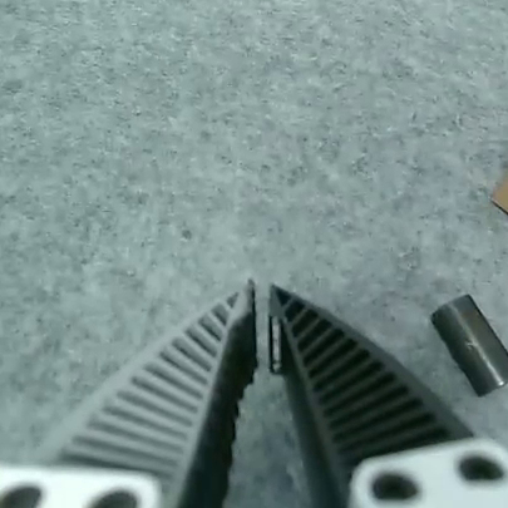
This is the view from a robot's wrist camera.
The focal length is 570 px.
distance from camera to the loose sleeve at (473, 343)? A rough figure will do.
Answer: About 20 cm.
